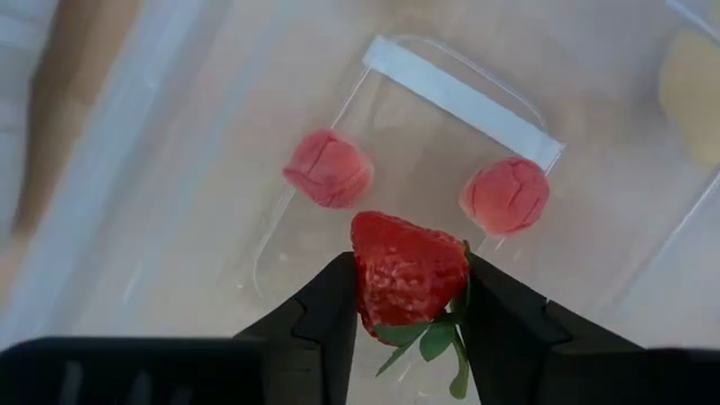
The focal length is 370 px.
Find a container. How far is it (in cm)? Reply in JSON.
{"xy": [159, 241], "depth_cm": 14.8}
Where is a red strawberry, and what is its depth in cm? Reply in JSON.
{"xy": [411, 262], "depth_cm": 8.7}
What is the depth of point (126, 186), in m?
0.145
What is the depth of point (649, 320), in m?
0.150
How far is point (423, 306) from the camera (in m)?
0.084
